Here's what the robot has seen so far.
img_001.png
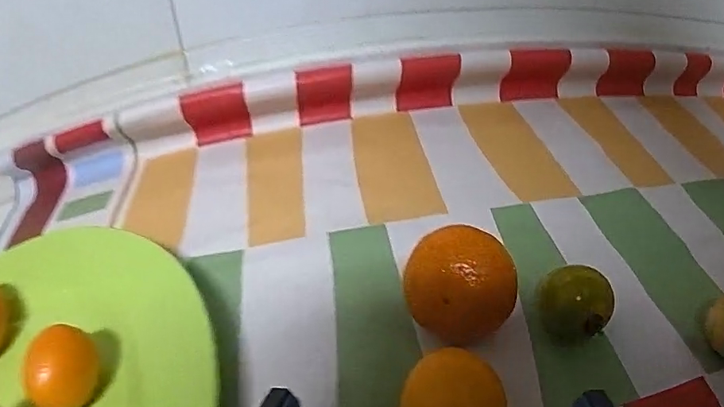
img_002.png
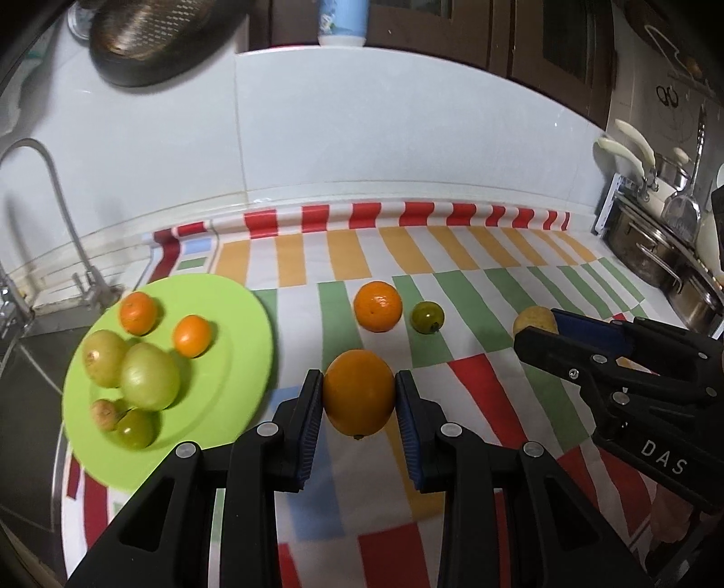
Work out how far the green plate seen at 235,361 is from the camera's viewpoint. 7.6 inches
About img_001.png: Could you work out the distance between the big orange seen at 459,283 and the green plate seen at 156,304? 4.7 inches
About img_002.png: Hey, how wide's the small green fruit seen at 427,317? 1.2 inches
